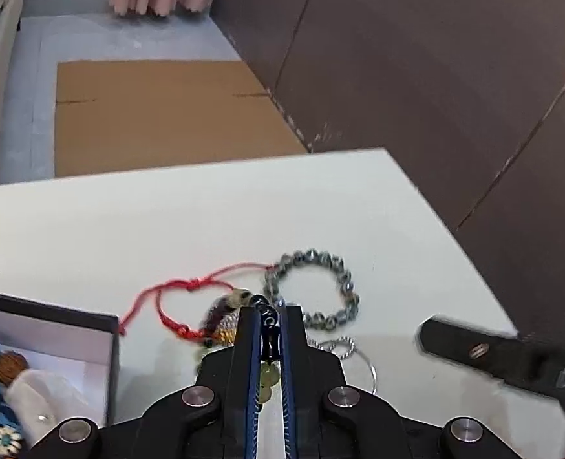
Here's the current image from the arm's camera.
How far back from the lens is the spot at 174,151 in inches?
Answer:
37.8
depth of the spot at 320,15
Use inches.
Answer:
38.0
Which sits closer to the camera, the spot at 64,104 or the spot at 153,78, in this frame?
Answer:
spot at 64,104
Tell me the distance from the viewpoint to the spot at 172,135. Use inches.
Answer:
39.3
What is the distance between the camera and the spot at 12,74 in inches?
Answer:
37.9
